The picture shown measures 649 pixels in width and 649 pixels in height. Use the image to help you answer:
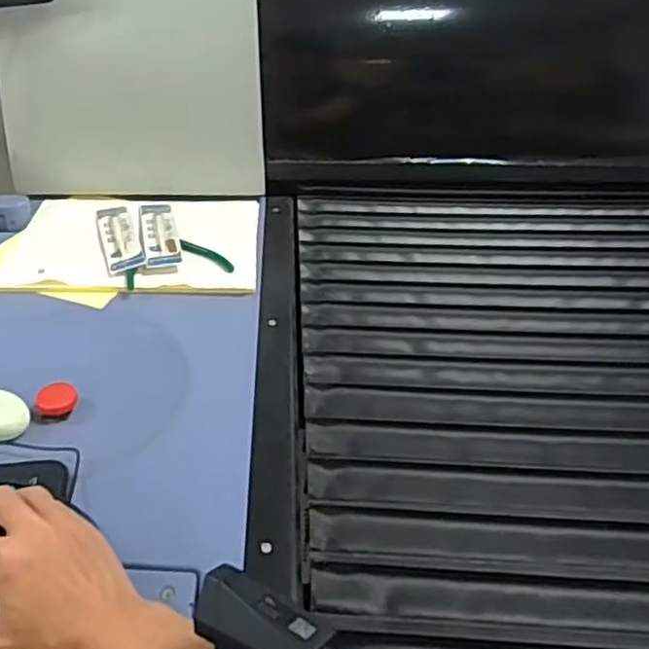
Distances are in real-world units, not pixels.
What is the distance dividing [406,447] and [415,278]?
302 mm

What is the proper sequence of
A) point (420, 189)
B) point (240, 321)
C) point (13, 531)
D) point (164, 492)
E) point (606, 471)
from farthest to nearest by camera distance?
1. point (420, 189)
2. point (240, 321)
3. point (606, 471)
4. point (164, 492)
5. point (13, 531)

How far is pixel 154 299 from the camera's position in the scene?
764 millimetres

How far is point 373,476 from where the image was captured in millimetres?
592

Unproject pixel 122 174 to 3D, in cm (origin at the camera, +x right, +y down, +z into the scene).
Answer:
(-31.0, -23.0, 98.8)

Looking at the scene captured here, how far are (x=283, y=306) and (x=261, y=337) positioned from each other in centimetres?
6.5

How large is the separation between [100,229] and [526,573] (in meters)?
0.631

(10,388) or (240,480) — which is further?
(10,388)

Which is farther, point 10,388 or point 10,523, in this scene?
point 10,388

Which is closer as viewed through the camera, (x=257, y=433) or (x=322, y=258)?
(x=257, y=433)

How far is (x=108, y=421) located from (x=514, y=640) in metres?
0.375

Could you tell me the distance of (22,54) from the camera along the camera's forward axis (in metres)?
0.875

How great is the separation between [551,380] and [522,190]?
40.9 centimetres

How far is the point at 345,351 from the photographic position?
0.732 metres

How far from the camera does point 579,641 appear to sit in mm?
497

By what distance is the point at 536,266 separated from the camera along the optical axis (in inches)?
36.78

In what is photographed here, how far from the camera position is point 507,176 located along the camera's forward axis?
3.396 feet

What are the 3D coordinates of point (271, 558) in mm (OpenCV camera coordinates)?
(-42, 162, 510)

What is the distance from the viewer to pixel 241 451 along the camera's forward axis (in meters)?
0.599

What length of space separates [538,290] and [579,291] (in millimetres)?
49

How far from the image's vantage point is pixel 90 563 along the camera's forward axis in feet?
1.425

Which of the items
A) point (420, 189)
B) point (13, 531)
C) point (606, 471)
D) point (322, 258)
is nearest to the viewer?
point (13, 531)

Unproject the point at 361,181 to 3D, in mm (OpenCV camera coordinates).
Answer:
(51, -222, 1035)
